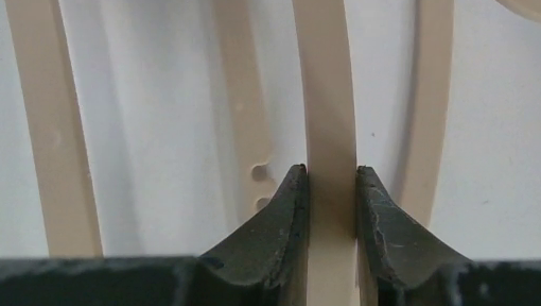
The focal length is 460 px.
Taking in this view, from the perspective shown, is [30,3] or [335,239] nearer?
[335,239]

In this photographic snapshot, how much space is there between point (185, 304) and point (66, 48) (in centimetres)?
18.7

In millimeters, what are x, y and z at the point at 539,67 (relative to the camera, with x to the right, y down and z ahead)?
(130, -41, 201)

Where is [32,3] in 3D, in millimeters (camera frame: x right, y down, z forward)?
(-95, -60, 195)

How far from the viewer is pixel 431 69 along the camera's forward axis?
20.6cm

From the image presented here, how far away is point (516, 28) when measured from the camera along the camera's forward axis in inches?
7.89

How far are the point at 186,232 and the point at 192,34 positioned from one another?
9.2 centimetres

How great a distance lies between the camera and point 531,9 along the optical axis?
119 mm

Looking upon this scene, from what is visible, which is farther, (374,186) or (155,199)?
(155,199)

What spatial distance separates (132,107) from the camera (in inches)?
8.67

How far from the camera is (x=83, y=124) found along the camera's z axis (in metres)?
0.22

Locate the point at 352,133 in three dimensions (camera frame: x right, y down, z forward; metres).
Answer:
(0.025, -0.006, 0.135)

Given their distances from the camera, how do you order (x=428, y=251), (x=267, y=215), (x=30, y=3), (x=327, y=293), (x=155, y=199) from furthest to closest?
1. (x=155, y=199)
2. (x=30, y=3)
3. (x=327, y=293)
4. (x=267, y=215)
5. (x=428, y=251)

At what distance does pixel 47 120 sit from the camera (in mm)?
201

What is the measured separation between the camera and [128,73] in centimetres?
21.8

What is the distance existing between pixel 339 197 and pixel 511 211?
123 millimetres

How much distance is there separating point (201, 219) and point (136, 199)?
31 mm

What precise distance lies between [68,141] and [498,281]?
0.644 feet

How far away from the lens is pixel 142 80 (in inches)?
8.59

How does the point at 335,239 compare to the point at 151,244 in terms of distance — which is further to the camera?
the point at 151,244

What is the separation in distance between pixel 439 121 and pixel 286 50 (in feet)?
0.26

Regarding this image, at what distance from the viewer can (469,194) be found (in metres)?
0.21

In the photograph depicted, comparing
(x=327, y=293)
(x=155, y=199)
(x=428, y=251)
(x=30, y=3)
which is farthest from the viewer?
(x=155, y=199)
